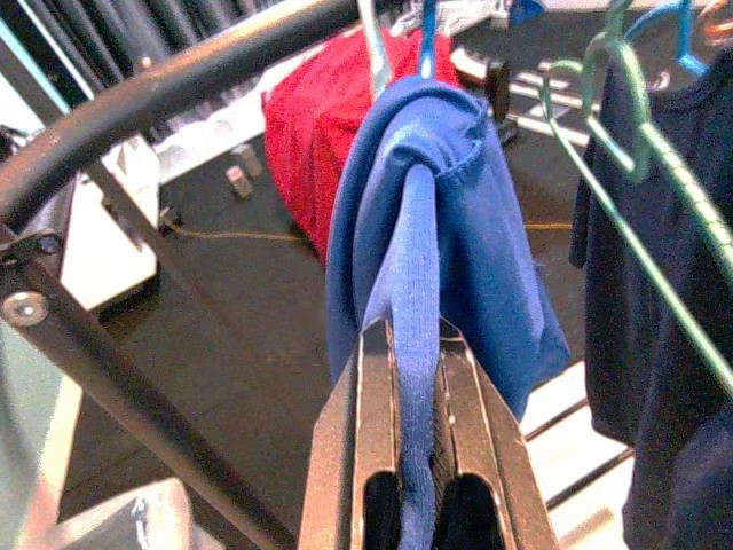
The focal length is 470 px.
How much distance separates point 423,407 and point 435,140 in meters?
0.073

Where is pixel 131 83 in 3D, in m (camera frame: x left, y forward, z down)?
(0.090, 0.175, -0.072)

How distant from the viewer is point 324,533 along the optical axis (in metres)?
0.062

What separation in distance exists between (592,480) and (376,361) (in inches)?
33.93

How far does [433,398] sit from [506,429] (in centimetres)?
1.3

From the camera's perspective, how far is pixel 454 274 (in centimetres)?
12.9

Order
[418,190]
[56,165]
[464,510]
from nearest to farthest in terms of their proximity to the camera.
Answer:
[464,510]
[418,190]
[56,165]

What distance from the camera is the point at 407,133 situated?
12.2cm

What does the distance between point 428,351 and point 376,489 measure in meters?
0.025

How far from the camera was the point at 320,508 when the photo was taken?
61 mm

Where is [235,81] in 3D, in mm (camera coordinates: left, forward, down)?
(53, 187, -77)

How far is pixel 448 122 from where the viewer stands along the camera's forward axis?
0.428 feet

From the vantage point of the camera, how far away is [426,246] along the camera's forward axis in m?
0.098

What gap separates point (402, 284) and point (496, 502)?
0.044m

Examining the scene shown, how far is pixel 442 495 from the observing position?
6.8cm

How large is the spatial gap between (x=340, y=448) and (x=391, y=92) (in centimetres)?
11.3

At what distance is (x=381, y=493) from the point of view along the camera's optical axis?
64mm

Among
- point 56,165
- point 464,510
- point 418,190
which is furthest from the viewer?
point 56,165

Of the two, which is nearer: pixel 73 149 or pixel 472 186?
pixel 472 186

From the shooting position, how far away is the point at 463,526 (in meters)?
0.065

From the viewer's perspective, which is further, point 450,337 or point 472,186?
point 472,186

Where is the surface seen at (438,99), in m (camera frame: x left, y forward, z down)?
(-0.022, 0.139, -0.052)

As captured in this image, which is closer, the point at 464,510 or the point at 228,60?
the point at 464,510
